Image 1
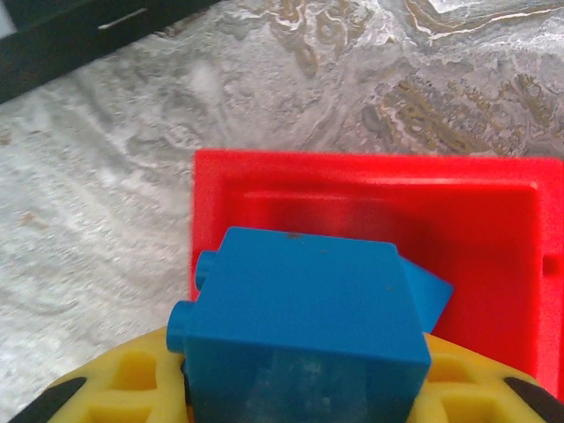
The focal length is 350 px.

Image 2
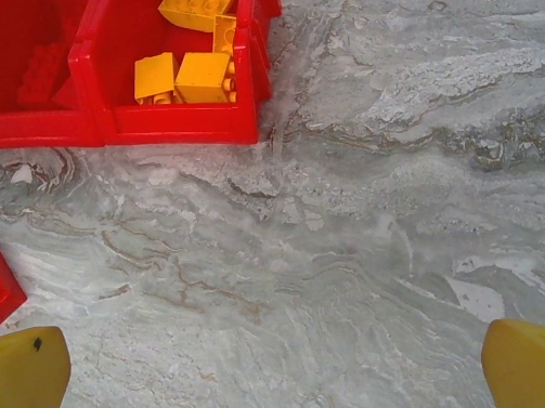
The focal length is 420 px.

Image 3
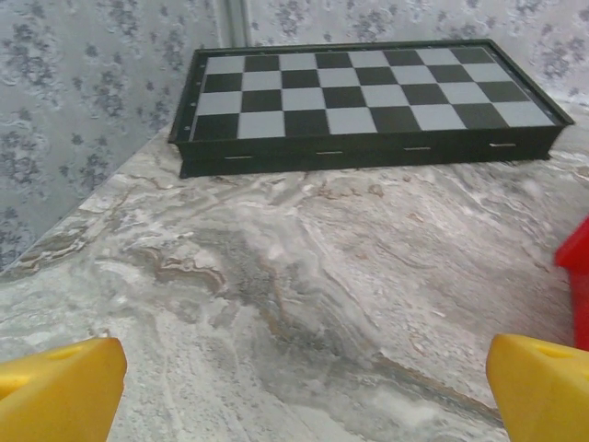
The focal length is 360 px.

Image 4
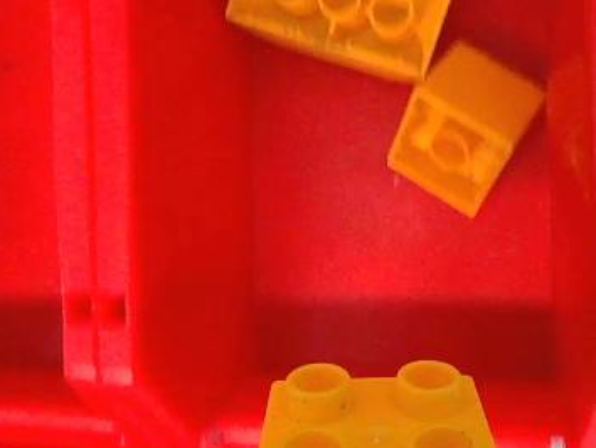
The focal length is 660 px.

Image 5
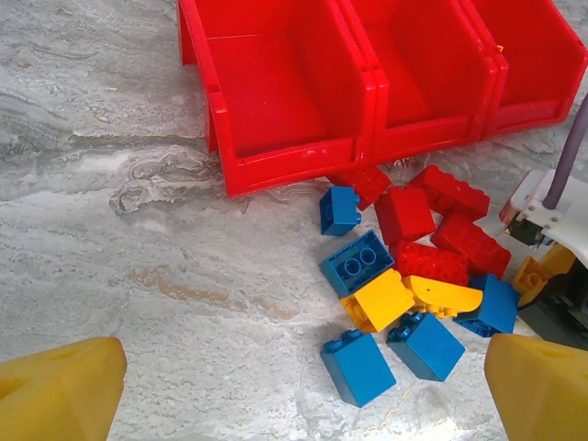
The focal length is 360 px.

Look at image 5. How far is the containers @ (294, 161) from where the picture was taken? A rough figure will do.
Approx. 27 centimeters.

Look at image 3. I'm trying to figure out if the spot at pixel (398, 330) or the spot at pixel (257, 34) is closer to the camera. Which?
The spot at pixel (398, 330).

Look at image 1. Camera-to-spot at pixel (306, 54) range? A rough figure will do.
Approx. 19 centimeters.

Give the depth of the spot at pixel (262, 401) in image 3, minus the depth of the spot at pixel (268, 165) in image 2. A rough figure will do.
-11 centimeters.

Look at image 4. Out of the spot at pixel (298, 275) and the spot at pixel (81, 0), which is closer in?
The spot at pixel (81, 0).

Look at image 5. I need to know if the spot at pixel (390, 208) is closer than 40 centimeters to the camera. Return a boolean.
True

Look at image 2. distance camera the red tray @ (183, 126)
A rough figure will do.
Approx. 29 centimeters.

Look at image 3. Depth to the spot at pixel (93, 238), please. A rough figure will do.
Approx. 29 centimeters.

